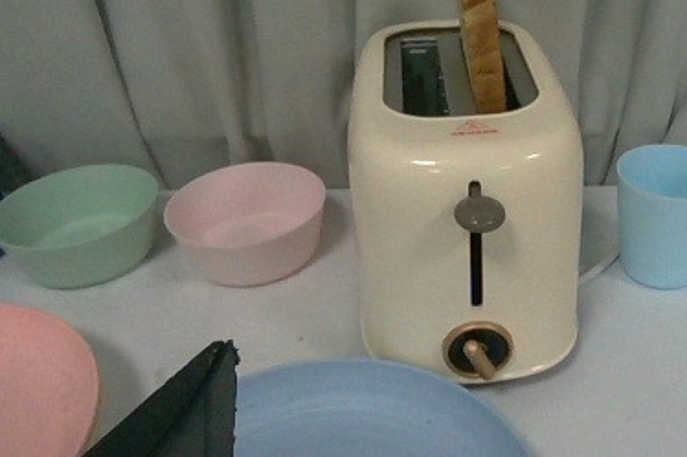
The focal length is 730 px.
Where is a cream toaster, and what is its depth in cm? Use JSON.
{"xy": [465, 195], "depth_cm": 36.9}
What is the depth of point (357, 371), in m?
0.423
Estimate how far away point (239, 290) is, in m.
0.530
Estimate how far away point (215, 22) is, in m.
0.528
